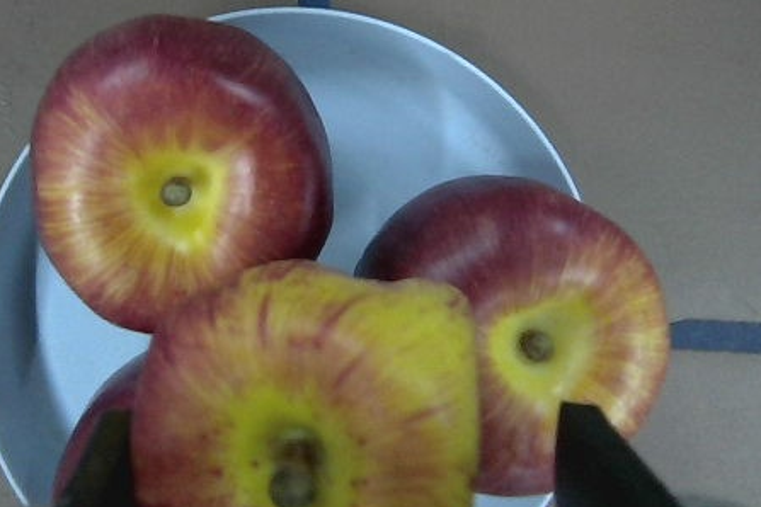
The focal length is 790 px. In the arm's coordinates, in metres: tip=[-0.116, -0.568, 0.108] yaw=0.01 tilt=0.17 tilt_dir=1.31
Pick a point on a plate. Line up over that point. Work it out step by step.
Plate: at (414, 119)
Where the gripper would land: (347, 440)
Gap right in the image ≈ 0.034 m
Gap up in the image ≈ 0.075 m
Image right, in the arm's axes = (cos(yaw), sin(yaw)) = (cos(0.01), sin(0.01)) = (1.000, 0.010)
Image up, in the arm's axes = (-sin(yaw), cos(yaw)) = (-0.010, 1.000)
Move = gap right × image right + gap up × image up = 0.034 × (1.000, 0.010) + 0.075 × (-0.010, 1.000) = (0.033, 0.075) m
Target = tip + move = (-0.116, -0.568) + (0.033, 0.075) = (-0.083, -0.493) m
Length of the move = √(0.033² + 0.075²) = 0.082 m
Lined up already (within 0.02 m)? 0.082 ≥ 0.02, so no
